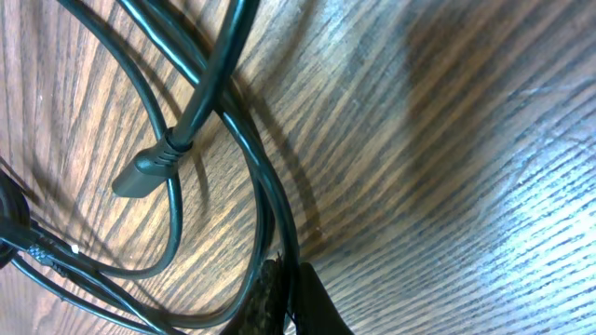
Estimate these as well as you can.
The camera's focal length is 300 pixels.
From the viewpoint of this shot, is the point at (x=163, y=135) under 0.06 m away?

No.

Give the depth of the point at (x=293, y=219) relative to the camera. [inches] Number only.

4

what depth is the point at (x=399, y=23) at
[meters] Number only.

0.07

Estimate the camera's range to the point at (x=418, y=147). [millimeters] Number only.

74

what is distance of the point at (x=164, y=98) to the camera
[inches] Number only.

4

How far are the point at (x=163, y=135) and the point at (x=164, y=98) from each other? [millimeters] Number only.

17

